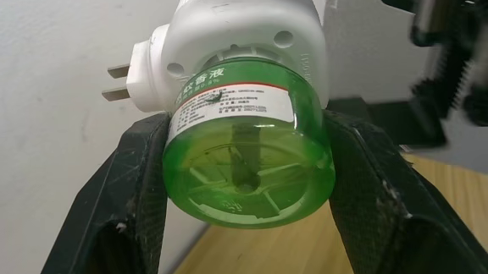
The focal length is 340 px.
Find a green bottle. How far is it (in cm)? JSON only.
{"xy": [247, 162], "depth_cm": 7.6}
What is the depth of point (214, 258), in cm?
32.3
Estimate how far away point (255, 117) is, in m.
0.071
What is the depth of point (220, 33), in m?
0.093
